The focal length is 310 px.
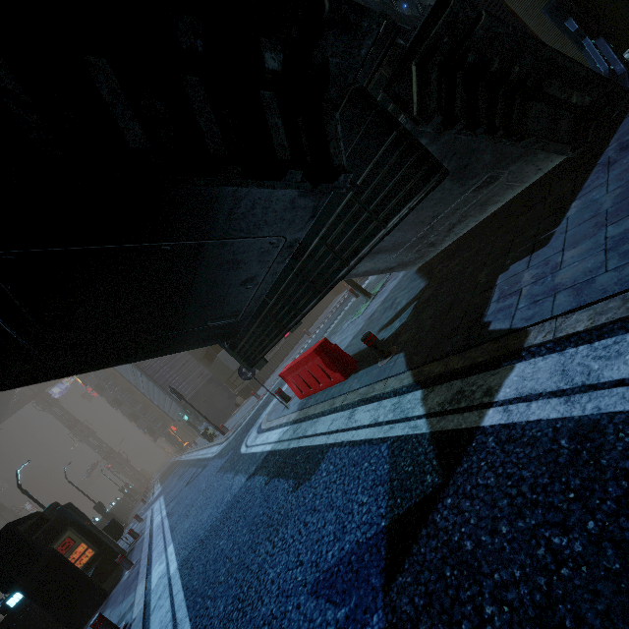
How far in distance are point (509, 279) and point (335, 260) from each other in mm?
2421

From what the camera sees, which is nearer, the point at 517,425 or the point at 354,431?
the point at 517,425

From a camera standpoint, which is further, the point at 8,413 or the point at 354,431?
the point at 8,413

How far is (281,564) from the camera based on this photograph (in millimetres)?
3527

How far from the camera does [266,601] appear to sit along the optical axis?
10.6 ft

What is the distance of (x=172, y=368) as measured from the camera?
22.6 meters

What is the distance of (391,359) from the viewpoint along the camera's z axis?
5.34m

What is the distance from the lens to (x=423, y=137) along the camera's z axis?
12.7ft

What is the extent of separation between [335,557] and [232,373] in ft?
67.0

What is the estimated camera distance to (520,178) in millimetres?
5918

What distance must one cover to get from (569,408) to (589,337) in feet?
2.33

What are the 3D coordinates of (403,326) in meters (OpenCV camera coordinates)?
(1.73, 0.24, 6.12)

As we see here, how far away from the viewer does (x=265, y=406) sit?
13.2 meters

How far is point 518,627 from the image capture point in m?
1.51

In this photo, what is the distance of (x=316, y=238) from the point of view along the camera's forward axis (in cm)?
322

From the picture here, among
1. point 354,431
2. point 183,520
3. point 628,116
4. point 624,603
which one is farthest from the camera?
point 183,520

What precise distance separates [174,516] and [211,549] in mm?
7157

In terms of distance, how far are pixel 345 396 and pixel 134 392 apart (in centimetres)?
4820

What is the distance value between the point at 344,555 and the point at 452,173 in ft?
17.0

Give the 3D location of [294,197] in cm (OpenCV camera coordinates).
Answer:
(-17, -97, 261)

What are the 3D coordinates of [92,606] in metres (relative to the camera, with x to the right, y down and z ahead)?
(-6.97, 9.20, 9.89)

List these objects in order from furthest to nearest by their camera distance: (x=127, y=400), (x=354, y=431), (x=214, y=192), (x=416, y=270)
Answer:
(x=127, y=400) → (x=416, y=270) → (x=354, y=431) → (x=214, y=192)

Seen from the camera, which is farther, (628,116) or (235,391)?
(235,391)
